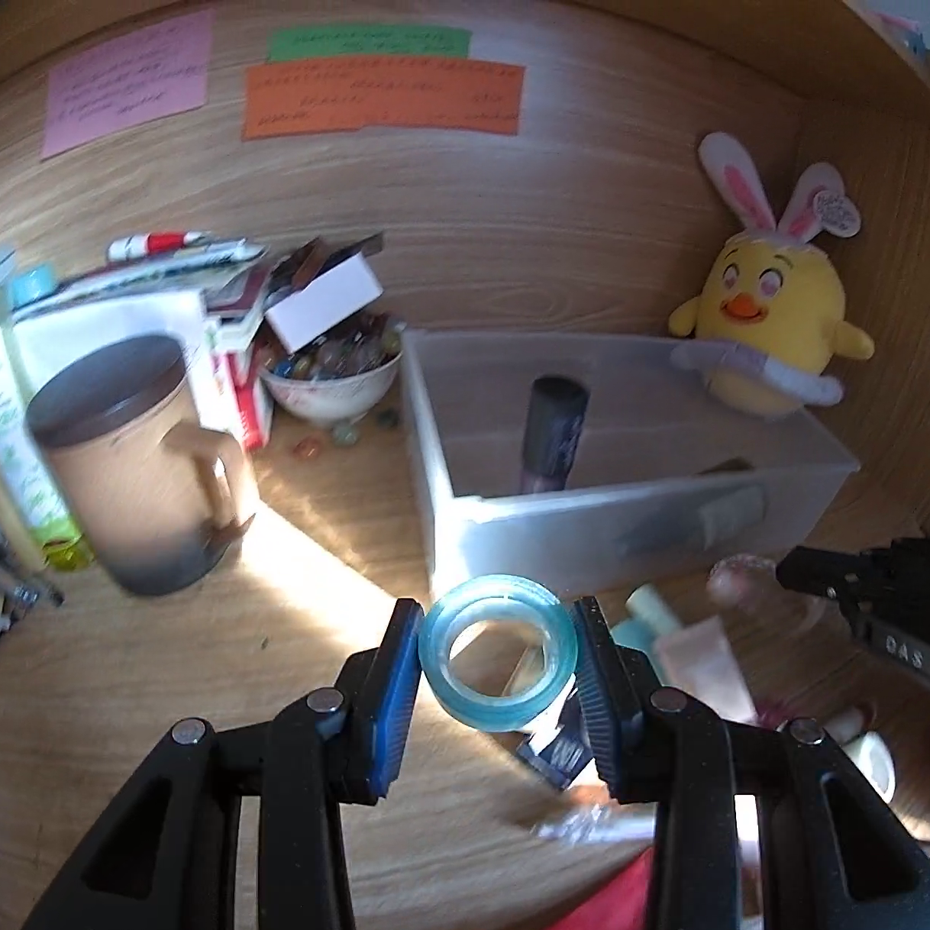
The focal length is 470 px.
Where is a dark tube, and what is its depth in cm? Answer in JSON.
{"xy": [550, 435], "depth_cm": 20.7}
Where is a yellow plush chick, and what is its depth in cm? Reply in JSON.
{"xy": [765, 321], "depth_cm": 33.0}
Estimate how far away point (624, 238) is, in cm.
37.8
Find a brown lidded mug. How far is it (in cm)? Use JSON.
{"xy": [132, 457], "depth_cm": 14.9}
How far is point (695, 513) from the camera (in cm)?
20.8
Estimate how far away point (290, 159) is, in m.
0.250
